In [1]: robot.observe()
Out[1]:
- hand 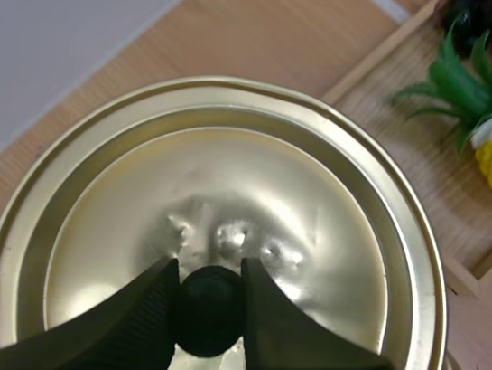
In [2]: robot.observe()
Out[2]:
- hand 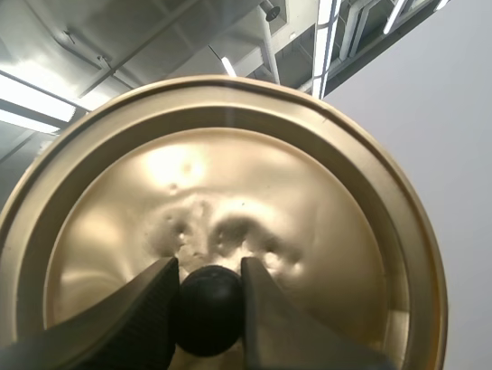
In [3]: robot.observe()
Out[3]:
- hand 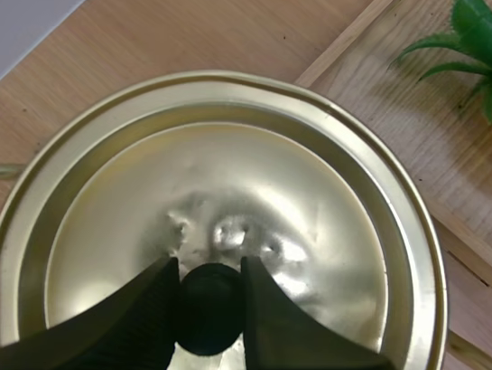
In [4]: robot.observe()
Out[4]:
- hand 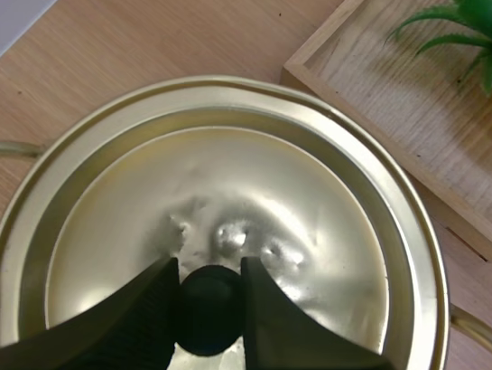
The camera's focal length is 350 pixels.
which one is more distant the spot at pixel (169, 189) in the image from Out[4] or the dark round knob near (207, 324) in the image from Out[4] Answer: the spot at pixel (169, 189) in the image from Out[4]
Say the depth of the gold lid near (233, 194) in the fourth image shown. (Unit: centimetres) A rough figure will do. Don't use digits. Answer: fourteen centimetres
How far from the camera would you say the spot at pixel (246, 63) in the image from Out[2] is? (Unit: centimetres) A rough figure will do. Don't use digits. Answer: three hundred six centimetres
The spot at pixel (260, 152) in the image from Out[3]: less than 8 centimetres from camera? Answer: no
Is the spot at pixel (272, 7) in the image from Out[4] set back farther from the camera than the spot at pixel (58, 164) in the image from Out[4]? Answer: yes
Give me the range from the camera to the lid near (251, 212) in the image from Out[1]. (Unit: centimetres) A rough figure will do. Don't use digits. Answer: fourteen centimetres
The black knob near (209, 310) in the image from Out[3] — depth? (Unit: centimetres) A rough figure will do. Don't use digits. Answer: twelve centimetres
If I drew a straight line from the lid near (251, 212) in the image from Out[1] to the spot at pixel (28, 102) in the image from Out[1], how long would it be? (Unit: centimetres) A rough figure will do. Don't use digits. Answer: twenty-three centimetres
